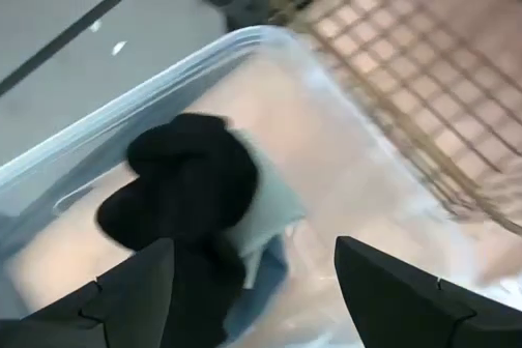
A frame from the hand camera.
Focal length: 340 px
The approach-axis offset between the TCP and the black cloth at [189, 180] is 8.9 centimeters.
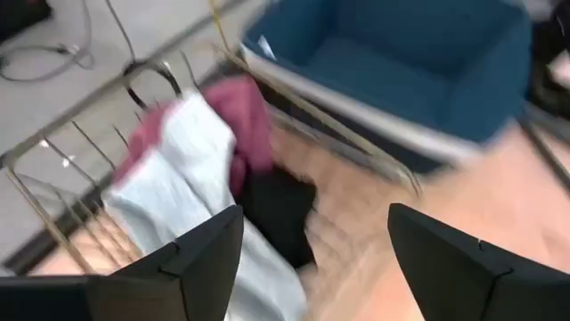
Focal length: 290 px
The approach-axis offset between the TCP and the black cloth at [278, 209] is 12.4 centimeters.
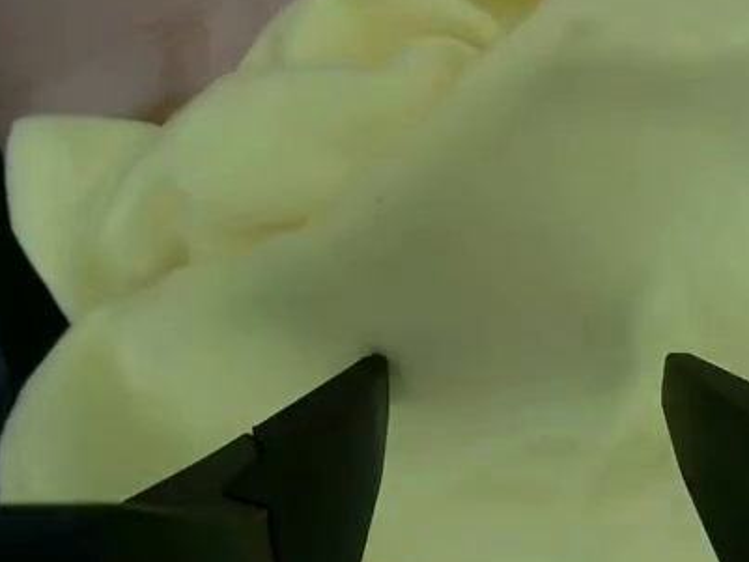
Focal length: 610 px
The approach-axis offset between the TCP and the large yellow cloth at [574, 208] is 3.1 centimeters.
